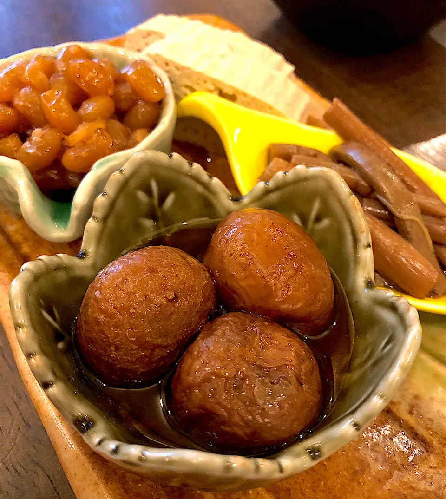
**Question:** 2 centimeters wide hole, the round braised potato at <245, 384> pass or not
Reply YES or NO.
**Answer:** NO.

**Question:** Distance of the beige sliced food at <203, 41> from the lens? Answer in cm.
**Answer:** 21.7

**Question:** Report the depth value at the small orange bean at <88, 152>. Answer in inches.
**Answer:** 6.9

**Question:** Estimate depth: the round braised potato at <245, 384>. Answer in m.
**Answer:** 0.127

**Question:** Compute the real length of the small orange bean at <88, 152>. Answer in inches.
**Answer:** 0.6

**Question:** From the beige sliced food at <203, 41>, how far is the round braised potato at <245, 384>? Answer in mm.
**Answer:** 135

